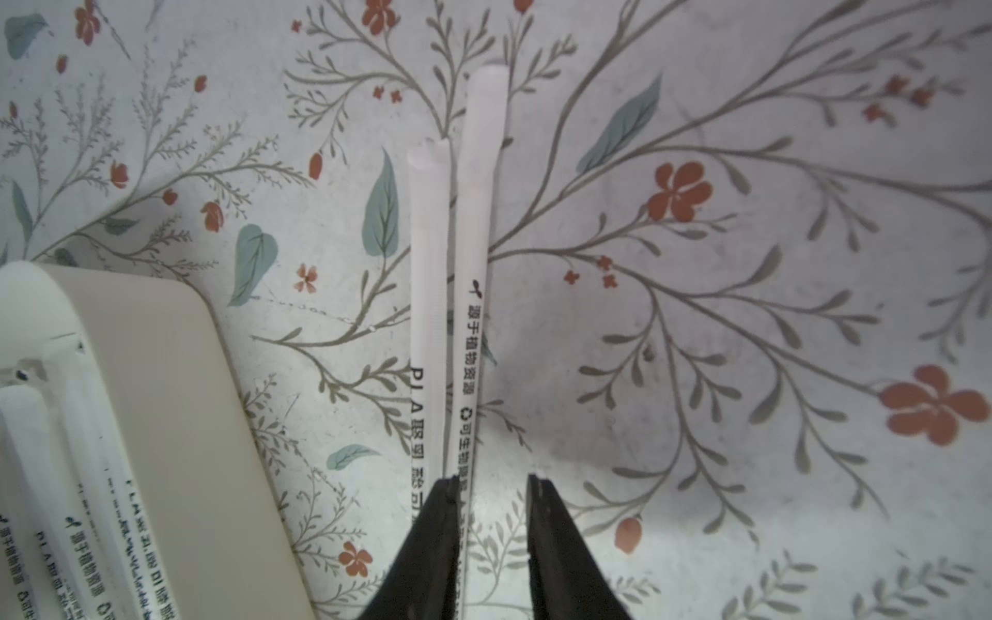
Would the hand remain short of the loose straw near (473, 321) following a 8.5cm forward move along its axis? (yes/no)

No.

Is the gripper's aim off the loose straw near (473, 321) by no more than 1cm? (yes/no)

No.

